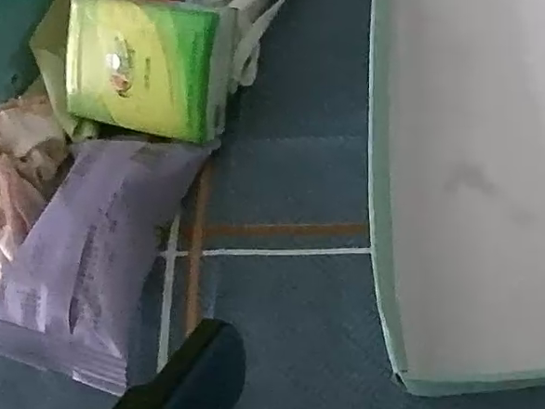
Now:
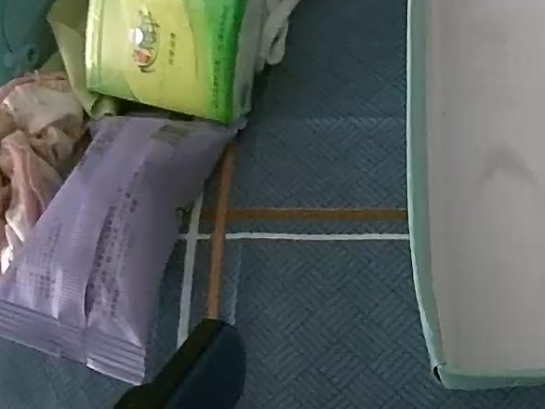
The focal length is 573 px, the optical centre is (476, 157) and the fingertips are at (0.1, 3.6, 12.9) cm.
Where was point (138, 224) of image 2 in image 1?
[118, 243]
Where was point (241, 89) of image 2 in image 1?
[215, 111]
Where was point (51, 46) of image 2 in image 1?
[33, 72]
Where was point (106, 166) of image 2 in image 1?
[87, 188]
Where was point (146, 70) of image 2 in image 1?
[123, 94]
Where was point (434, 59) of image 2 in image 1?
[400, 78]
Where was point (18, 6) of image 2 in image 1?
[1, 33]
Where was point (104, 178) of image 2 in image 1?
[85, 199]
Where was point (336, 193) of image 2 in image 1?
[307, 210]
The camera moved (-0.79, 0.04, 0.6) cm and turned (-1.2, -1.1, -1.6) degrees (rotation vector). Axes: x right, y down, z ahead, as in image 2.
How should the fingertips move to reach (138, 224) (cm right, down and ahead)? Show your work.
Same point in image 1: (118, 243)
Lens distortion: too large to triangulate
Depth ≈ 13.5 cm
Right of the camera ≈ -9.2 cm
Down from the camera ≈ 1.8 cm
From the fingertips = (right, down, depth) - fingertips = (-9.2, 1.8, 13.5) - (0.1, 3.6, 12.9) = (-9.3, -1.8, 0.6) cm
Would the fingertips close on that exact spot? no
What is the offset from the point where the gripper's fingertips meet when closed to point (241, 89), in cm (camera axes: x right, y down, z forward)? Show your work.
Same point in image 1: (215, 111)
Lens distortion: too large to triangulate
Depth ≈ 17.8 cm
Right of the camera ≈ -7.8 cm
Down from the camera ≈ -2.3 cm
From the fingertips = (right, down, depth) - fingertips = (-7.8, -2.3, 17.8) - (0.1, 3.6, 12.9) = (-7.9, -5.9, 4.9) cm
Would the fingertips close on that exact spot? no
